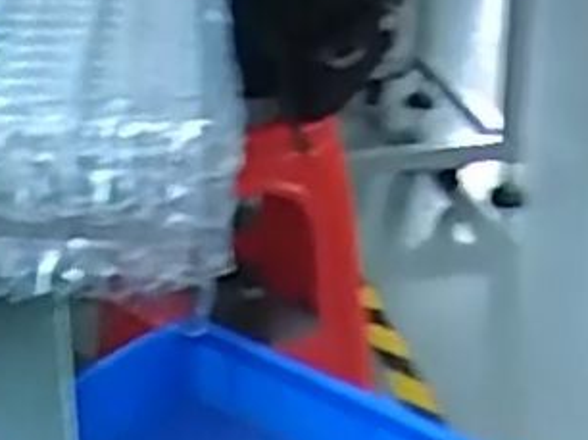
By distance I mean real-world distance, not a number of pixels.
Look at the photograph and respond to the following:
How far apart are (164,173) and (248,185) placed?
95.4 cm

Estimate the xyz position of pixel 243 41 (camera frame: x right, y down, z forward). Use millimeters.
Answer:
(-71, -247, 1715)

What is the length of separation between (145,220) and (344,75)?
963mm

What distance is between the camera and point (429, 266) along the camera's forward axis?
7.769 feet

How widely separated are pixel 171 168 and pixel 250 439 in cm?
37.0

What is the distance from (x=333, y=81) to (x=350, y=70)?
2.32 inches

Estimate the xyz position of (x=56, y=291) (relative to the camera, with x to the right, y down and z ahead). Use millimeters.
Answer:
(-151, 45, 776)

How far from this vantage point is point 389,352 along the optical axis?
218.8 cm

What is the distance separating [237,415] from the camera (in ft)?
3.517

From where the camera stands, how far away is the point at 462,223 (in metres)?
2.555

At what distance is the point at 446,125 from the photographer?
2912 millimetres

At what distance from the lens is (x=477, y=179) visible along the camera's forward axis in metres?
2.566

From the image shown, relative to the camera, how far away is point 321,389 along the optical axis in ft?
3.417

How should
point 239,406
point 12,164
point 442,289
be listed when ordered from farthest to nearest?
point 442,289 → point 239,406 → point 12,164

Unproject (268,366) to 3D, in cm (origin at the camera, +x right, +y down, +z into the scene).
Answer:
(-2.3, 12.8, 107.9)

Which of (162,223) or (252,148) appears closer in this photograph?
(162,223)

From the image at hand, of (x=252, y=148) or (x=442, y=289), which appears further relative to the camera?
(x=442, y=289)

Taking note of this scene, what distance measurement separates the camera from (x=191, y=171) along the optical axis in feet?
2.541

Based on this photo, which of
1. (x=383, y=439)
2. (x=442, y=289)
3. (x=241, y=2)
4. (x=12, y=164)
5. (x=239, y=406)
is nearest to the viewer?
(x=12, y=164)

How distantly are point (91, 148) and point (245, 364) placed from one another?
0.372 meters

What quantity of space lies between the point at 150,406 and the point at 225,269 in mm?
287

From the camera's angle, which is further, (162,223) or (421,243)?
(421,243)

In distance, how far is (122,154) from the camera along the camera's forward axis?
0.761 m
